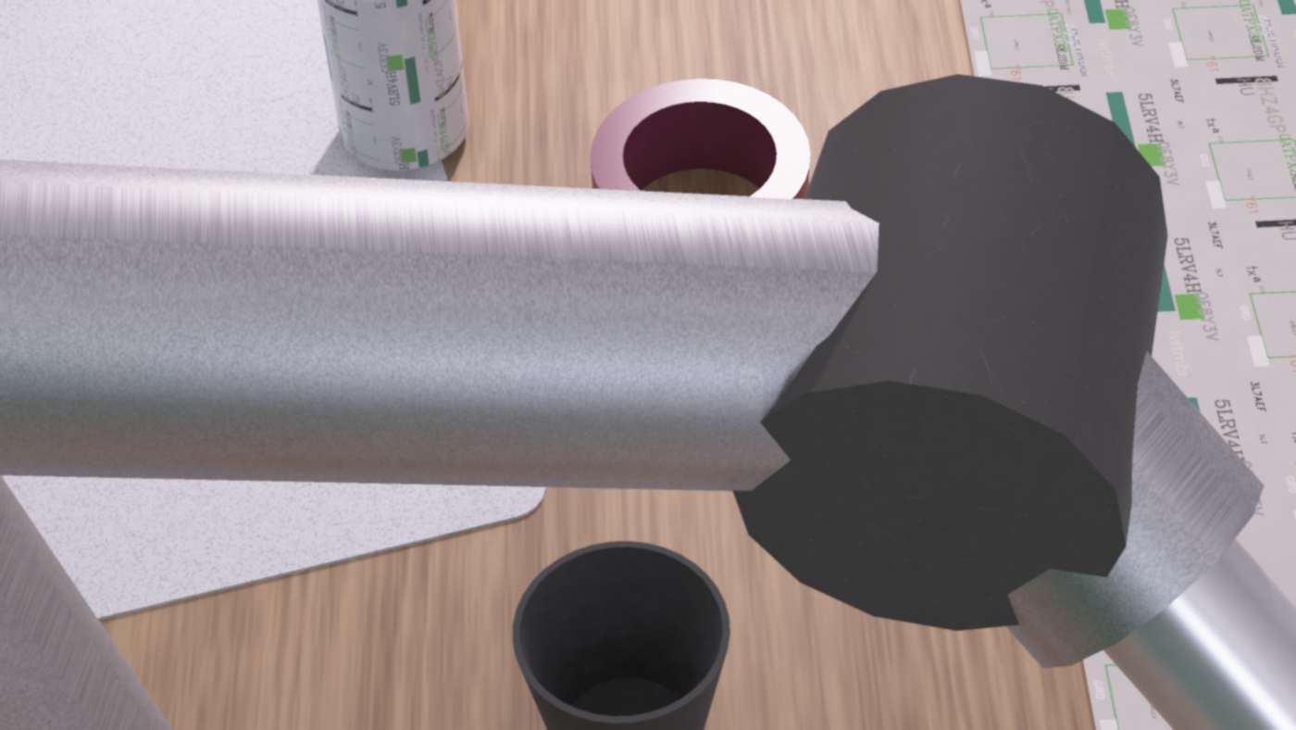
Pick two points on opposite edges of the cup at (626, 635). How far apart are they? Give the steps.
Physical size: about 8.7 cm
Endpoints: (512, 635), (729, 635)
Size in the image = 729 - 512 = 217 px
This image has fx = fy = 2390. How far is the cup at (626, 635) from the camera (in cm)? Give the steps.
Distance = focal length * physical size / size in the image = 2390 * 8.7 / 217 = 95.8 cm
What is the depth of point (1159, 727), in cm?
187.0
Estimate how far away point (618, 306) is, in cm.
51.7
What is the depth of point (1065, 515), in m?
0.53
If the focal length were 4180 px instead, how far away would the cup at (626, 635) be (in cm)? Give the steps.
Distance = focal length * physical size / size in the image = 4180 * 8.7 / 217 = 167.6 cm
